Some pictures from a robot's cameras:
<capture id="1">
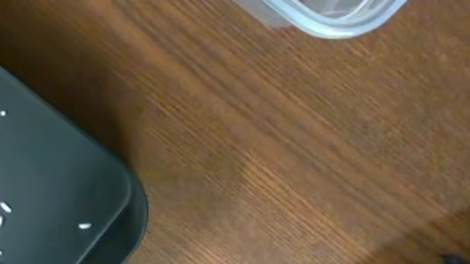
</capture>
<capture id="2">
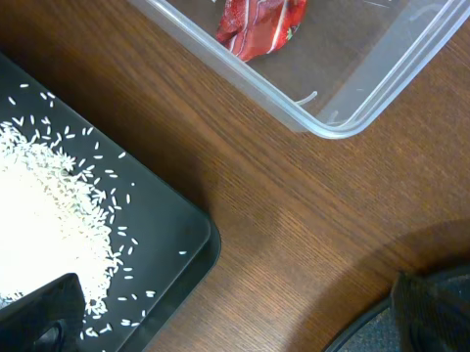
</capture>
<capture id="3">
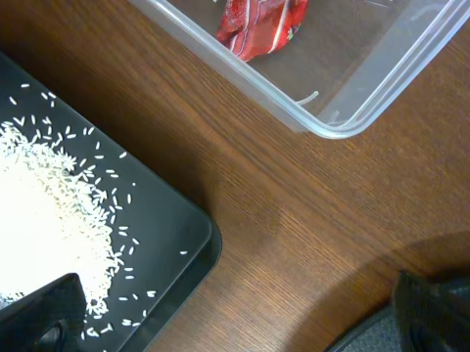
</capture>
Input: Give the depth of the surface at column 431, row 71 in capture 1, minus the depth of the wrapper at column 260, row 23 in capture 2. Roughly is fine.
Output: 43 mm.
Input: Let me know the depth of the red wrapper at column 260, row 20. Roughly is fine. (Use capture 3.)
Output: About 214 mm.
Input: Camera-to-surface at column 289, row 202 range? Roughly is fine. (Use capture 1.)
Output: About 257 mm.
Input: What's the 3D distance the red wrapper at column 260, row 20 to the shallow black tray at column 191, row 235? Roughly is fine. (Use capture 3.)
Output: About 162 mm.
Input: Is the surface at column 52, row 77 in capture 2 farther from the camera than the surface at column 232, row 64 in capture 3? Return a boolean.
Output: True
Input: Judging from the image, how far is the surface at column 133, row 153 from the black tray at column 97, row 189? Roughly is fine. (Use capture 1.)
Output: About 23 mm.
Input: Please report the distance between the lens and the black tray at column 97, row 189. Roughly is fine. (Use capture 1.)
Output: About 240 mm.
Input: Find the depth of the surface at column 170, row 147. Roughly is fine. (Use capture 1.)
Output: About 247 mm.
